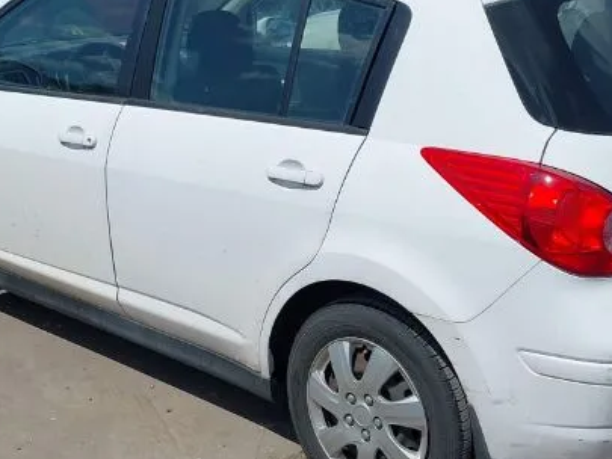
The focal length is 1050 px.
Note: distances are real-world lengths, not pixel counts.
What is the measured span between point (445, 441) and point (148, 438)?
4.35ft

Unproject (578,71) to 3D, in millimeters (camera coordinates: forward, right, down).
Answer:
(2880, 759, -441)

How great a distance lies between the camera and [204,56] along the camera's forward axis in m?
3.54

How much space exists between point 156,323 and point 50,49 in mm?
1205

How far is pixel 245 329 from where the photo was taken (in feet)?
11.2

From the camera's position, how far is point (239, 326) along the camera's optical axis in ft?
11.2

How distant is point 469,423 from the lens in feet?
9.55

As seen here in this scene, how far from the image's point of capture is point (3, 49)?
431cm

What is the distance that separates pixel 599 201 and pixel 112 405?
2182mm

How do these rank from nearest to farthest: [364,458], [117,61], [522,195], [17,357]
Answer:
[522,195] < [364,458] < [117,61] < [17,357]

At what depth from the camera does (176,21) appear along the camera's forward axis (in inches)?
143

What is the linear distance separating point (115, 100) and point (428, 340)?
153 centimetres

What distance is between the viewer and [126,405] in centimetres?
407

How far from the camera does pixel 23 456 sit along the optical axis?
374 centimetres

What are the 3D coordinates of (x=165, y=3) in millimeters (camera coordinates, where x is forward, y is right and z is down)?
(3665, -494, -796)

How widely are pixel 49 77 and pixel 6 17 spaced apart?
42 centimetres

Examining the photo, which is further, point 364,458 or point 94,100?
point 94,100

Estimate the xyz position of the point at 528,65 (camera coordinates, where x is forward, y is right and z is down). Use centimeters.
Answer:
(284, 61, -45)

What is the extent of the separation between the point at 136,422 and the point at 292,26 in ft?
5.31

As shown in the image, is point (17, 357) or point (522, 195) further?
point (17, 357)

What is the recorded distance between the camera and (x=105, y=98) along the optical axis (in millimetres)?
3796

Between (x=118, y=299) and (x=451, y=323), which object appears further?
(x=118, y=299)

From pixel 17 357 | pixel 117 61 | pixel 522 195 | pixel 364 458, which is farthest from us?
pixel 17 357
